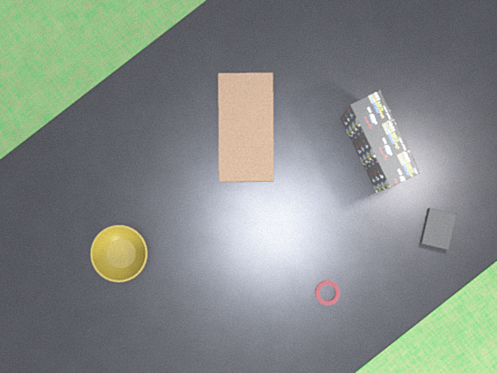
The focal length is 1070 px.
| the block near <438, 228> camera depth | 2.08 meters |
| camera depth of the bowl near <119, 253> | 2.10 meters |
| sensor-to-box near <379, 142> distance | 1.90 meters |
